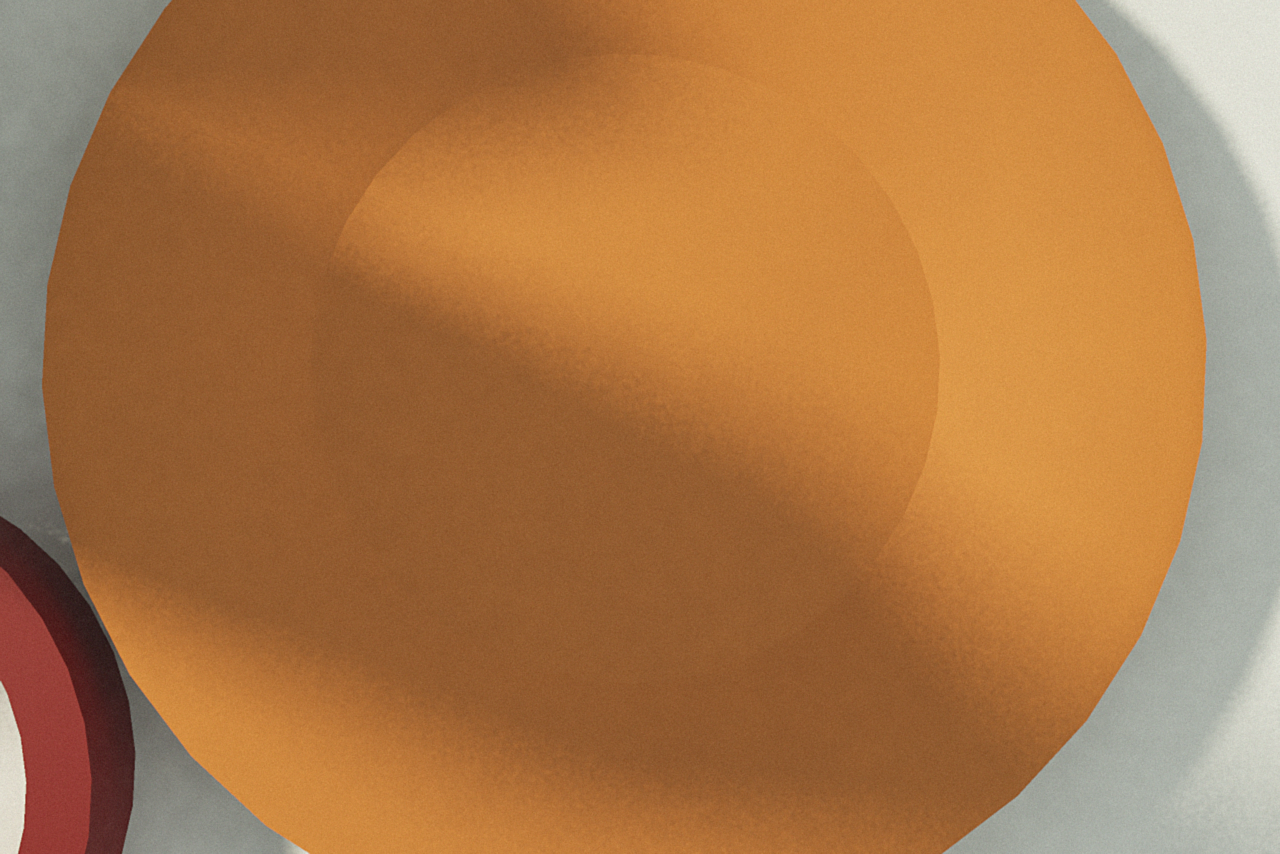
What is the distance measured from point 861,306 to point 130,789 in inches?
5.45

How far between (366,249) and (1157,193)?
122 mm

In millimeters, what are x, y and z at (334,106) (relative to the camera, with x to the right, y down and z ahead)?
(-47, -50, 291)

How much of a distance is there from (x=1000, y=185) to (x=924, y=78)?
2.0cm

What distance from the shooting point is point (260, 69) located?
28.7 cm

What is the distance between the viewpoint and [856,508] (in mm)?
295

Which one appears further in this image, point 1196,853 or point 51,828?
point 1196,853

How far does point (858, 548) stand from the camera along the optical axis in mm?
295

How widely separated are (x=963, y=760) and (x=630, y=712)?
0.169 feet

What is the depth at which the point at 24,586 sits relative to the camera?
278 millimetres

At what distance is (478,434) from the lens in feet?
0.97

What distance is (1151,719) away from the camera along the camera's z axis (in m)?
0.30

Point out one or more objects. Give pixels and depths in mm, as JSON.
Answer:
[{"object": "plate", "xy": [624, 411], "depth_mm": 295}]

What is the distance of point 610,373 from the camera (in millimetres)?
296

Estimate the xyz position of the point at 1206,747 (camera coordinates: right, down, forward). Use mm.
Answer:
(90, 51, 299)

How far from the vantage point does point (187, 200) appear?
0.29 meters
